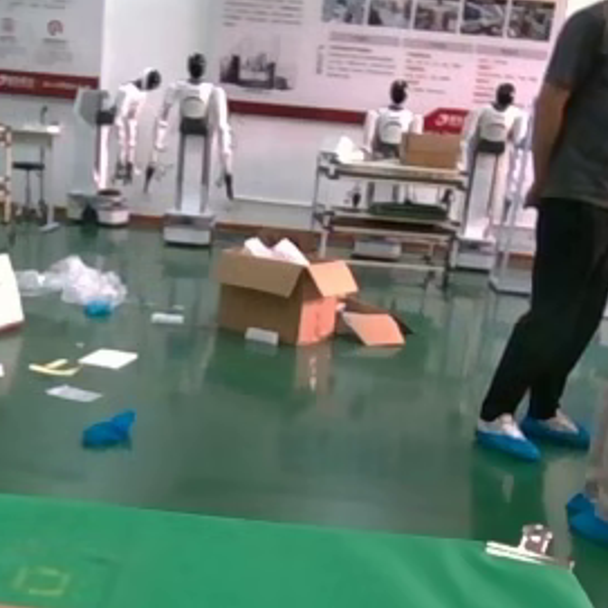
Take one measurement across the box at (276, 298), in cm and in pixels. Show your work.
True size ≈ 59.3 cm
Edges: (220, 292), (336, 305)
Size in the image = √((336 − 220)² + (305 − 292)²) = 117 px
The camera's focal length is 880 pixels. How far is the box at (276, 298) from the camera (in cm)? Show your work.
Distance from the camera = focal length × true size / size in the image = 880 × 59.3 / 117 = 446.0 cm
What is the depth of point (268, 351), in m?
4.304
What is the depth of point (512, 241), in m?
6.358
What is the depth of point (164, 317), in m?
4.685
